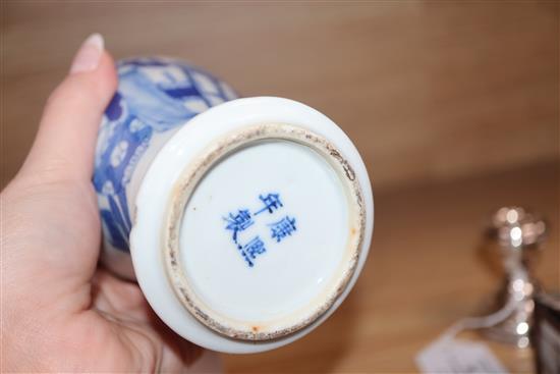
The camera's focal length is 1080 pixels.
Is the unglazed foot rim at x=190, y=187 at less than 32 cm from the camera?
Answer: No.
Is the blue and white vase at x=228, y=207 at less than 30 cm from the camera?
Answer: No.
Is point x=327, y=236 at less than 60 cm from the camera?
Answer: Yes.
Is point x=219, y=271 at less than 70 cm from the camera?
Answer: Yes.
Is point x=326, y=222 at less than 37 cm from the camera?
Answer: No.
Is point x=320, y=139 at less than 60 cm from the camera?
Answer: Yes.
